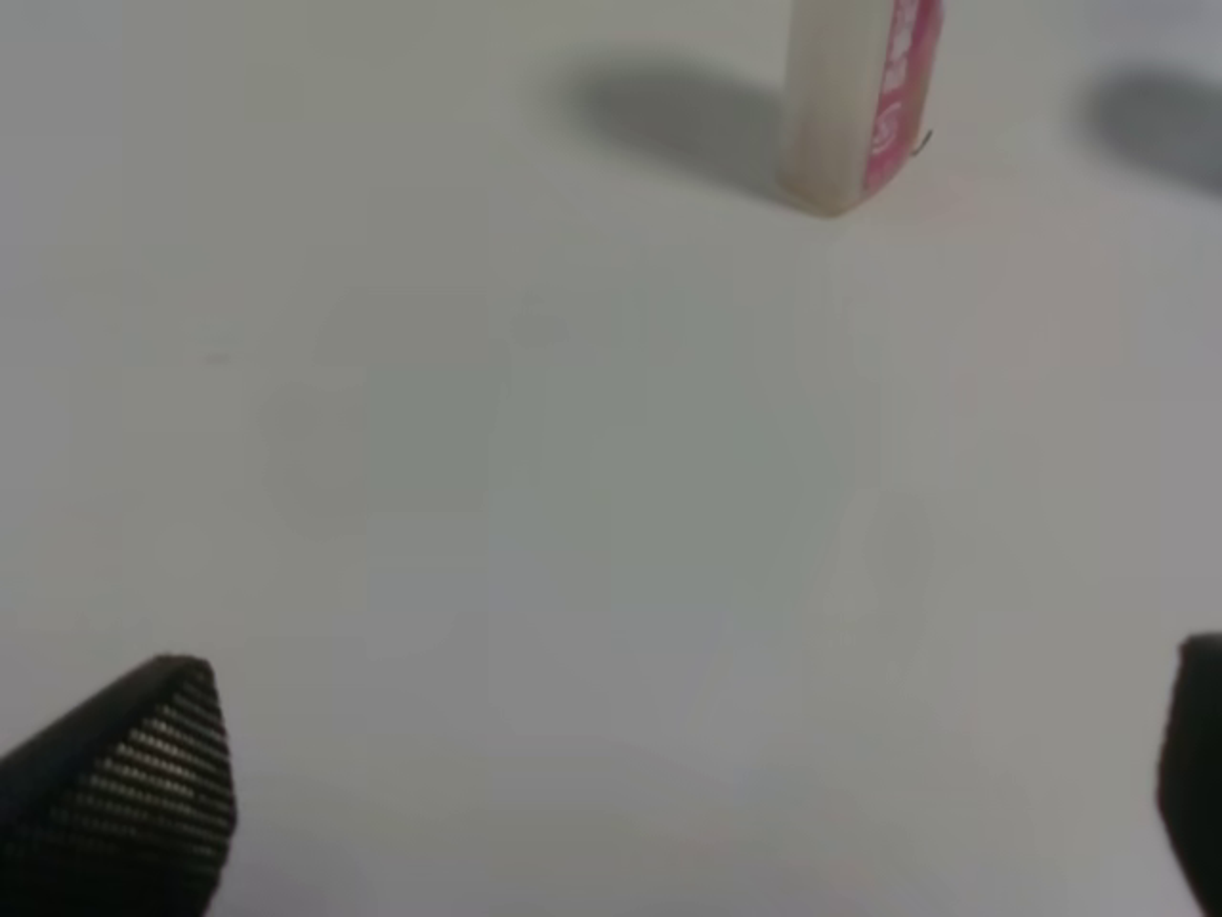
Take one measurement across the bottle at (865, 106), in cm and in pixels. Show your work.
Physical size ≈ 5.7 cm
Endpoints: (782, 99), (923, 112)
Apparent size = √((923 - 782)² + (112 - 99)²) = 142 px
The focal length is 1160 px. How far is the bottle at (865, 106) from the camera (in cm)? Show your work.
Depth = focal length × physical size / apparent size = 1160 × 5.7 / 142 = 46.6 cm
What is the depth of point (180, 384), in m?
0.432
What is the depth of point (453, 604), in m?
0.364
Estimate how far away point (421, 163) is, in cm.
51.2
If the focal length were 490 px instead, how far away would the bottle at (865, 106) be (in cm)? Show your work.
Depth = focal length × physical size / apparent size = 490 × 5.7 / 142 = 19.7 cm
